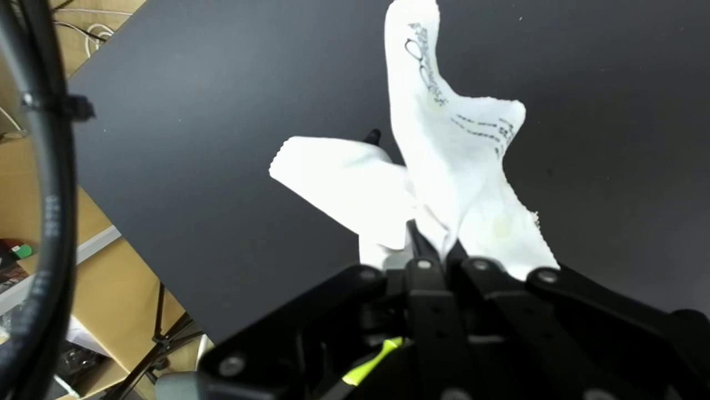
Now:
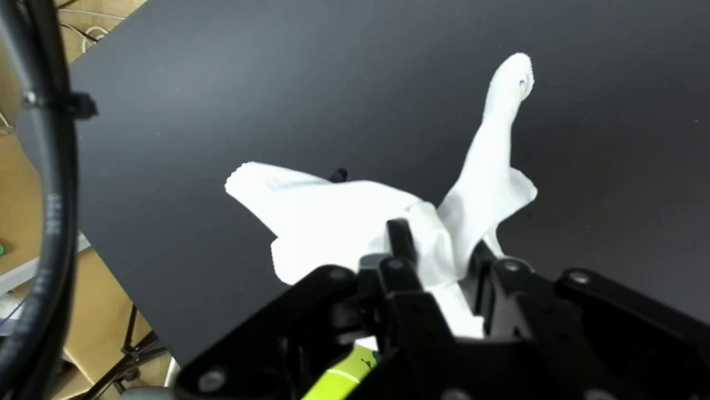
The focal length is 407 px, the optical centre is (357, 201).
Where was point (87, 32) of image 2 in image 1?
[89, 30]
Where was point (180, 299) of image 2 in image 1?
[210, 281]
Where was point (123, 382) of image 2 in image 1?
[154, 371]
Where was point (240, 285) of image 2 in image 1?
[267, 263]
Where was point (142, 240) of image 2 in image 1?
[169, 227]
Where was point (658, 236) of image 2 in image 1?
[677, 184]
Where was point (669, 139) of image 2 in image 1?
[685, 86]
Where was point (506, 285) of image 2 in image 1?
on the gripper
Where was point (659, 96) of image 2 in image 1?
[673, 44]
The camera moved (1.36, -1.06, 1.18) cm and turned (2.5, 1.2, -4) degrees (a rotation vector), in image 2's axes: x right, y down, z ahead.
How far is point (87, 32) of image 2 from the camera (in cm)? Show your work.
Same point in image 1: (89, 30)
Lens distortion: small
With the camera's turn undone = (89, 30) rotated by (-2.5, -1.2, 4) degrees = (94, 30)
Disparity in x = 94 − 87 = 7 px, too small to triangulate
Depth by eye ≈ 136.5 cm
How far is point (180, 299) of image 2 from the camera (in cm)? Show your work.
Same point in image 1: (210, 281)
Lens distortion: small
With the camera's turn undone = (210, 281) rotated by (-2.5, -1.2, 4) degrees = (193, 289)
Disparity in x = 193 − 180 = 13 px
Pixels from centre = 193 − 357 = -164 px
Depth = (focal length × move right − pixels from centre × move ahead) / disparity = (407 × 1.36 − (-164) × 1.18) / 13 = (553.52 − (-193.52)) / 13 = 747.04 / 13 = 57.5 cm
